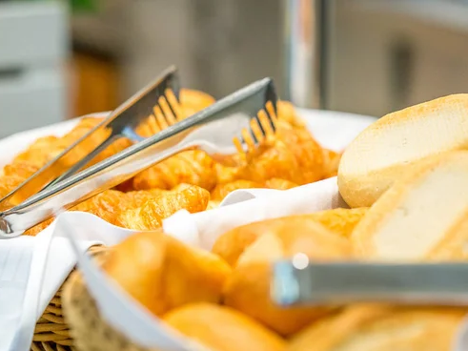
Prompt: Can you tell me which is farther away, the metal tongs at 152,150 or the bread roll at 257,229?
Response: metal tongs

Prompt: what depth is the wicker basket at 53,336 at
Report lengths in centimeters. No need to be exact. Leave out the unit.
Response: 79

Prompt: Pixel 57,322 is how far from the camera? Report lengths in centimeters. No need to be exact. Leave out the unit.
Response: 78

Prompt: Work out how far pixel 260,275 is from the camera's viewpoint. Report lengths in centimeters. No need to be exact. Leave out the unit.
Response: 65

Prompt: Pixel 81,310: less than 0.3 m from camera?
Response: No

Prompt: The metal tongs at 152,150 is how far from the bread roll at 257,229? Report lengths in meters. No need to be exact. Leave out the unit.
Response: 0.13

